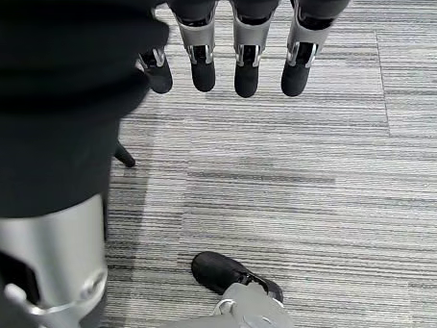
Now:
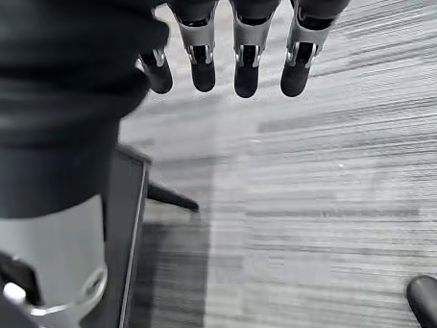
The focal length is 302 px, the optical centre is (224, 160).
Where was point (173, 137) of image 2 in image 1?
hidden
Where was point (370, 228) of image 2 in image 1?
[298, 192]
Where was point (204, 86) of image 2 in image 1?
on the gripper
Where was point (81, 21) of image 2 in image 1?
on the gripper
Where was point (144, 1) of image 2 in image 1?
on the gripper
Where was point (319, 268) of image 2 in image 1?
[253, 224]
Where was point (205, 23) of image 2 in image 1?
on the gripper
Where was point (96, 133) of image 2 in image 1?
on the gripper
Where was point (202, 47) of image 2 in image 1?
on the gripper
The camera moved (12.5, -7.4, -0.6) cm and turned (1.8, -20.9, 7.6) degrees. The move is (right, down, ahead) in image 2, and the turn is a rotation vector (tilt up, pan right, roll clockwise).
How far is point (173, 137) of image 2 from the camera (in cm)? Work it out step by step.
Same point in image 1: hidden, so can't triangulate
Depth ≈ 86.1 cm
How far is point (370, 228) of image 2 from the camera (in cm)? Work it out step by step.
Same point in image 1: (298, 192)
Lens distortion: small
With the camera's turn undone = (298, 192) rotated by (-1.8, 20.9, -7.6) degrees = (438, 188)
Shift in x = 438 − 370 = 68 px
Pixels from centre = 438 − 224 = 214 px
Depth = (focal length × move right − pixels from centre × move ahead) ÷ shift = (302 × 12.5 − 214 × (-0.6)) ÷ 68 = (3775 − (-128.4)) ÷ 68 = 3903.4 ÷ 68 = 57.4 cm
